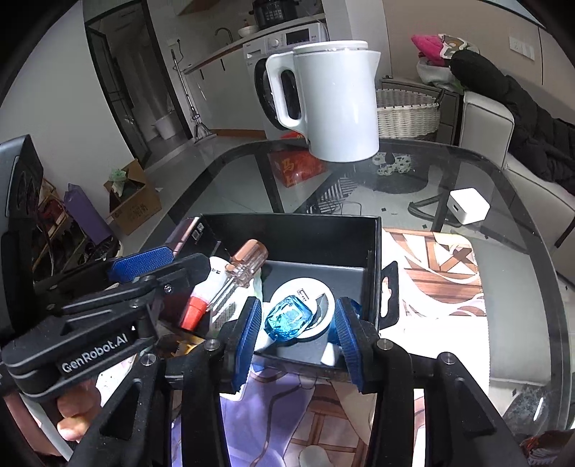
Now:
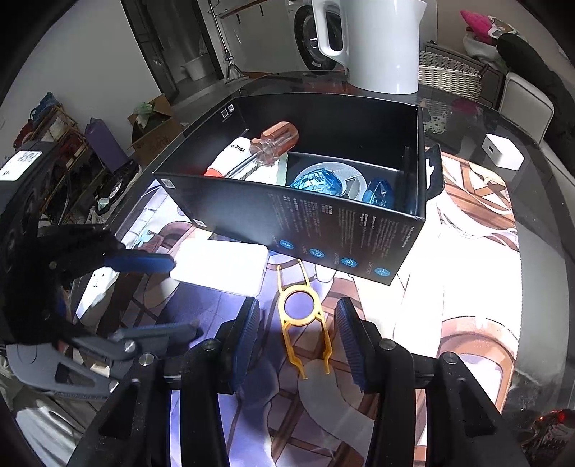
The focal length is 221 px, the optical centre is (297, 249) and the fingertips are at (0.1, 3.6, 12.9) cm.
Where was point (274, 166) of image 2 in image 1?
[250, 286]
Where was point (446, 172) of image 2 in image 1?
[411, 255]
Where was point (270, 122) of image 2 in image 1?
[240, 240]
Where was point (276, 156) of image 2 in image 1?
[250, 277]
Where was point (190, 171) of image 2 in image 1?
[175, 303]
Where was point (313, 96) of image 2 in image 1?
[276, 216]
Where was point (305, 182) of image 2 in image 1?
[280, 317]
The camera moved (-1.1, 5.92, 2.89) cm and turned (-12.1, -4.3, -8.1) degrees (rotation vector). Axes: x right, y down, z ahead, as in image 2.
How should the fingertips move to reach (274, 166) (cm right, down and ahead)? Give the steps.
Same point in image 1: (250, 286)
Lens distortion: too large to triangulate
Estimated depth ≈ 18.3 cm
Right of the camera ≈ -2.0 cm
Down from the camera ≈ -7.3 cm
From the fingertips = (right, down, depth) − fingertips = (-2.0, -7.3, 18.3) − (0.1, 3.6, 12.9) = (-2.1, -10.9, 5.4) cm
Between the fingers? no
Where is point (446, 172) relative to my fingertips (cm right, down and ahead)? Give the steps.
Same point in image 1: (411, 255)
Lens distortion: too large to triangulate
Estimated depth ≈ 18.0 cm
Right of the camera ≈ 15.4 cm
Down from the camera ≈ -8.0 cm
From the fingertips = (right, down, depth) − fingertips = (15.4, -8.0, 18.0) − (0.1, 3.6, 12.9) = (15.3, -11.6, 5.1) cm
Between the fingers? no
